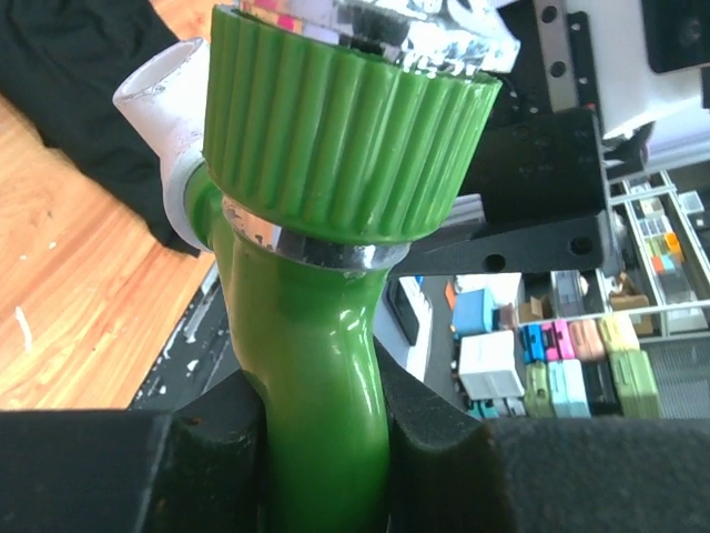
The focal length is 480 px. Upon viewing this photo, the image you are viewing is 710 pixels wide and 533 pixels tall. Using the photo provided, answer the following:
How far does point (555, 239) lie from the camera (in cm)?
19.1

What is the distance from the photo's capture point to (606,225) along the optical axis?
189 millimetres

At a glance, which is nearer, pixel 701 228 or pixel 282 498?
pixel 282 498

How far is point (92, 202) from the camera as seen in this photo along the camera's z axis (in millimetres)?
415

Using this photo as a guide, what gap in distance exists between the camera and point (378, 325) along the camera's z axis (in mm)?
896

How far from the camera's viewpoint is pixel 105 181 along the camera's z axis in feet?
1.387

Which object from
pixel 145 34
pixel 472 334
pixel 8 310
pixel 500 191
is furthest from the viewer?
pixel 472 334

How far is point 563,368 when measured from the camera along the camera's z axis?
3816 millimetres

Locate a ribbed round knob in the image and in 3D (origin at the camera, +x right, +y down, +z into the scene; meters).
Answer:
(351,122), at (-0.001, -0.020, 0.066)

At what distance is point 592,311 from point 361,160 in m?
4.587

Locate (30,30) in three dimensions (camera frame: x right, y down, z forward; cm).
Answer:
(-26.9, -19.6, 38.0)

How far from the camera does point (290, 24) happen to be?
0.065 m

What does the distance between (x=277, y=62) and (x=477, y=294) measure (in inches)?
165.96

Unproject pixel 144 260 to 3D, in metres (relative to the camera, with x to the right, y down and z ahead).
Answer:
(-0.204, -0.006, 0.453)

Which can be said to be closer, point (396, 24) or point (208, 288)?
point (396, 24)

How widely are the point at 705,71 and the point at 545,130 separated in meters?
0.052

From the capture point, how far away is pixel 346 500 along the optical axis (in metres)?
0.076

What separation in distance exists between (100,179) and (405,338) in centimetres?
71.1
